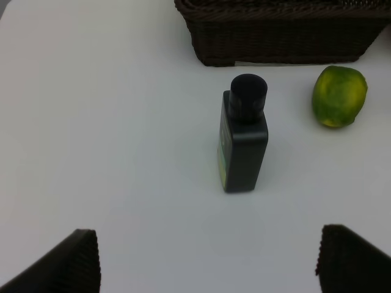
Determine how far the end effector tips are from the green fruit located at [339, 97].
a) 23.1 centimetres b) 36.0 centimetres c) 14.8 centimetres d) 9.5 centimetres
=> b)
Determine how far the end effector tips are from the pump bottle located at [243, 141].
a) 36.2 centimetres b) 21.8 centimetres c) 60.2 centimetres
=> b)
